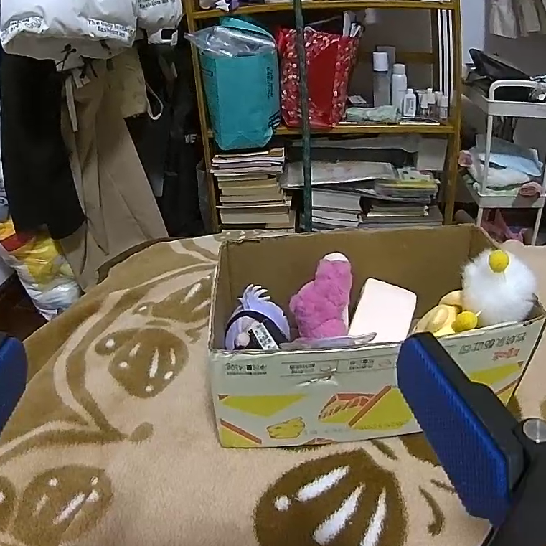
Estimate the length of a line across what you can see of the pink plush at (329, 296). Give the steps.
True span ≈ 4.3 cm
Edge pixels: (296, 293), (349, 298)
Apparent span = √((349 − 296)² + (298 − 293)²) = 53 px
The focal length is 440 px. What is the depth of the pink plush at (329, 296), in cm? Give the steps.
Distance = focal length × true span / apparent span = 440 × 4.3 / 53 = 35.7 cm
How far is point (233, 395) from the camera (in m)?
0.280
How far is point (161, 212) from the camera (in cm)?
124.1
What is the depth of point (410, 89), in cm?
111.6
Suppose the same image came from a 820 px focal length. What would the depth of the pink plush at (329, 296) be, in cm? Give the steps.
Distance = focal length × true span / apparent span = 820 × 4.3 / 53 = 66.5 cm
